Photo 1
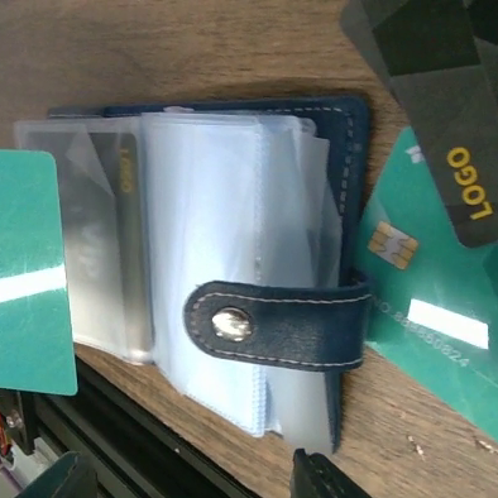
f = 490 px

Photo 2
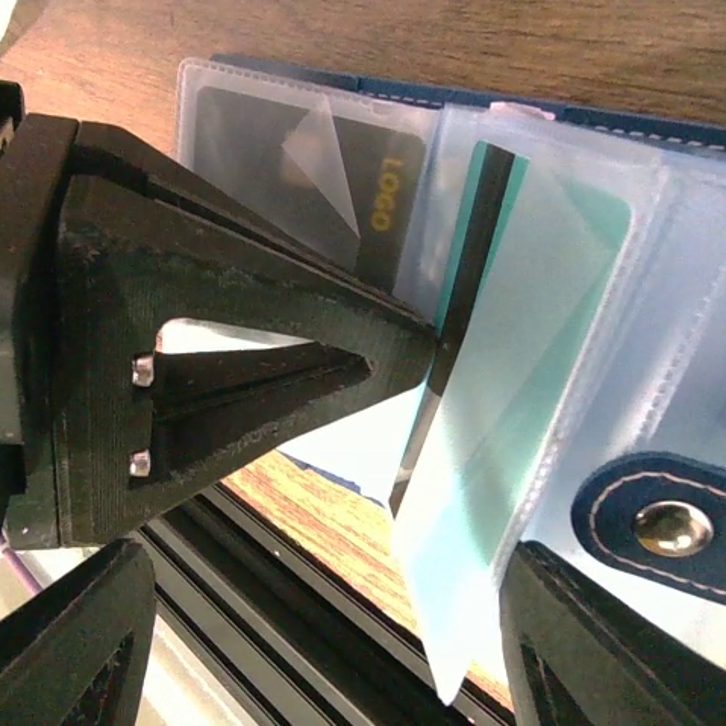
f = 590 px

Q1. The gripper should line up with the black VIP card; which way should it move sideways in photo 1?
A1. Right.

